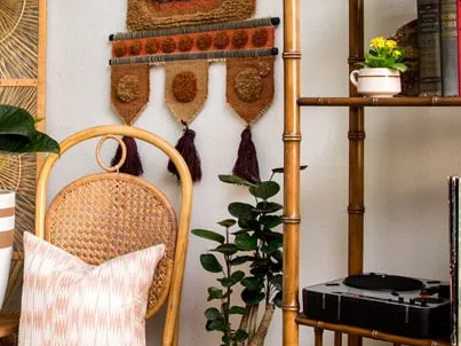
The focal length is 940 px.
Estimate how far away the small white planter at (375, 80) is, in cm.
187.7
